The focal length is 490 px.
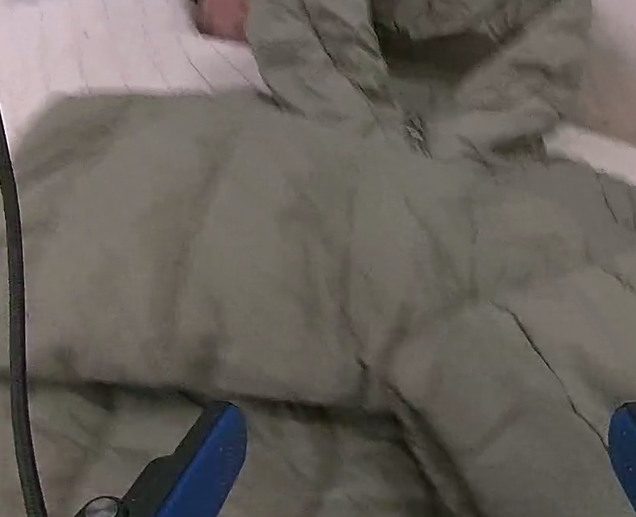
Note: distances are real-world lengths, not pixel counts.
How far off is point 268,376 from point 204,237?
0.065 m

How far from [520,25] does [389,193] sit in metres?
0.254

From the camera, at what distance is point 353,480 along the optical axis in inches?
7.36

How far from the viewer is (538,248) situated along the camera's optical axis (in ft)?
0.825

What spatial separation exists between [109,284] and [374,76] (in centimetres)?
24.3

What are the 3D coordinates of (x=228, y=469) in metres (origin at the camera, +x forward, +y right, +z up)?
(0.103, -0.022, -0.047)

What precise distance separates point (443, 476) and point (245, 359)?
0.309 ft

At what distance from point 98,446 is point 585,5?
0.456 metres

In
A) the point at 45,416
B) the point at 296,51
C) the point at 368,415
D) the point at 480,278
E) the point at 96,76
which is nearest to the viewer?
the point at 45,416

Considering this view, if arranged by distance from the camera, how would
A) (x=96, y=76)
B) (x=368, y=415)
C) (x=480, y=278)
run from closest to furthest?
(x=368, y=415), (x=480, y=278), (x=96, y=76)

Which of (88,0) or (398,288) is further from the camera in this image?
(88,0)

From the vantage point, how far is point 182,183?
223 mm

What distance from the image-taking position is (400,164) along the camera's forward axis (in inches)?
10.84

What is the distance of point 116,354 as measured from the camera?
0.174m

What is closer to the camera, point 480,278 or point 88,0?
point 480,278

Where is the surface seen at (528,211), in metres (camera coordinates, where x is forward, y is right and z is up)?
(0.271, 0.124, 0.028)

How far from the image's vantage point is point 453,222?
0.254m

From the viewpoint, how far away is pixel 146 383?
0.176 m

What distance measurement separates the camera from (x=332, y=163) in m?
0.257

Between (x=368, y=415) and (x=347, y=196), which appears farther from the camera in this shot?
(x=347, y=196)

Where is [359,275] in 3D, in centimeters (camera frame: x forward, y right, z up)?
(21.6, 1.8, -0.8)

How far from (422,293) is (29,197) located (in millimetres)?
199

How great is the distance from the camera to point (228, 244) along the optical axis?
20.7 centimetres
